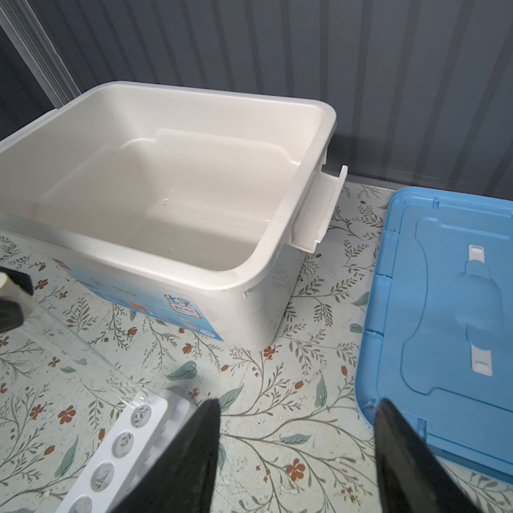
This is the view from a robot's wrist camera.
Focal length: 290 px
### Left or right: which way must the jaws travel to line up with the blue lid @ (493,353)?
right

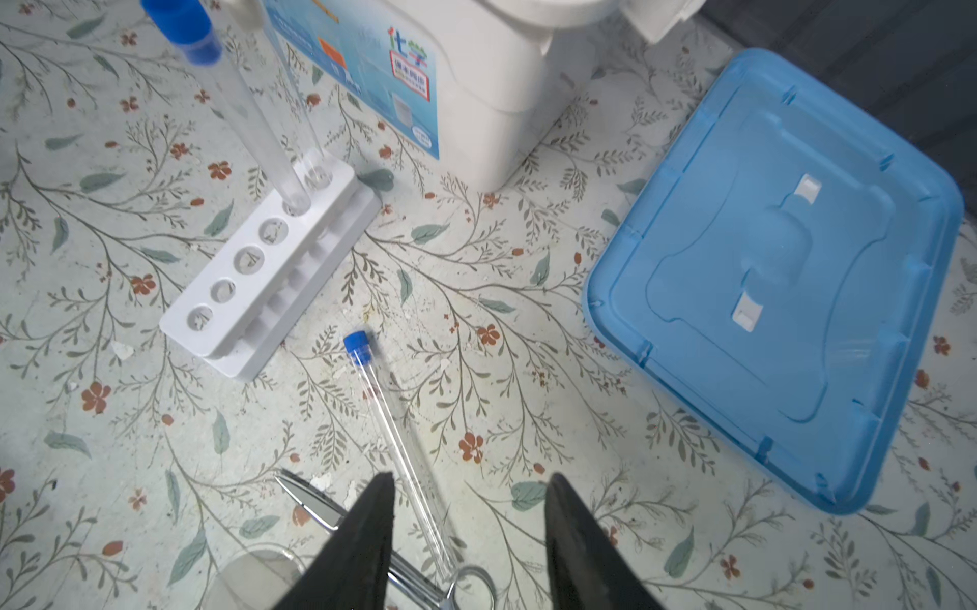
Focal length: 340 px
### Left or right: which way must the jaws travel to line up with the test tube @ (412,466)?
left

